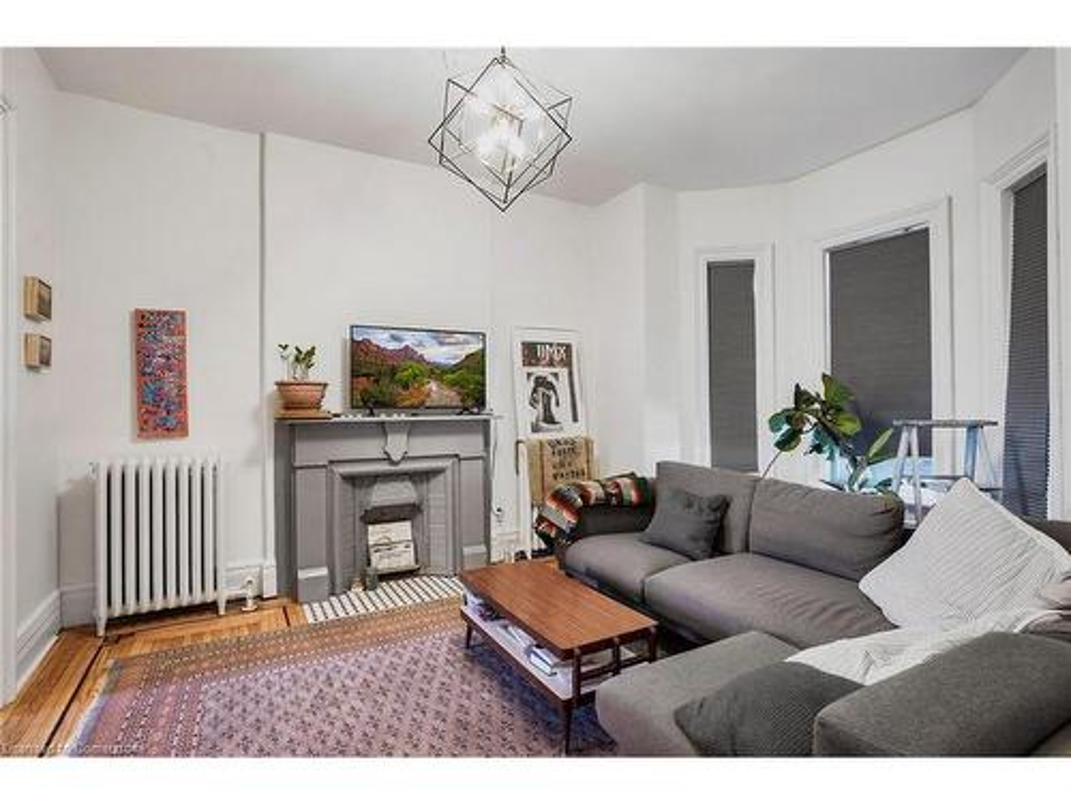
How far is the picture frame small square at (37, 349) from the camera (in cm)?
241.6
